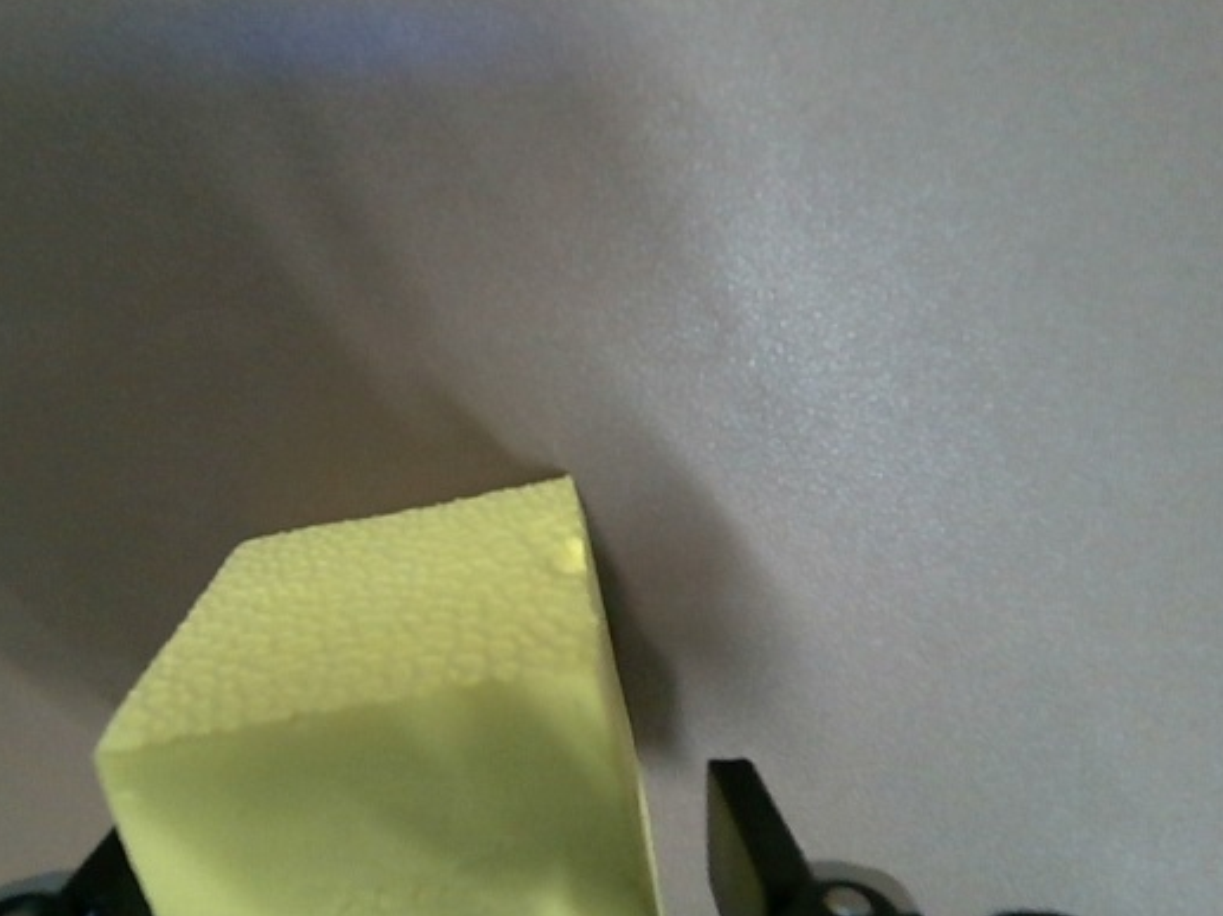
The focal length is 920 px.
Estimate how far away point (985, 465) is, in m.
0.15
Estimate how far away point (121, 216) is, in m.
0.14
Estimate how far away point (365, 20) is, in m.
0.13
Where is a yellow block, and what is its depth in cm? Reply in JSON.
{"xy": [370, 760], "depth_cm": 10.0}
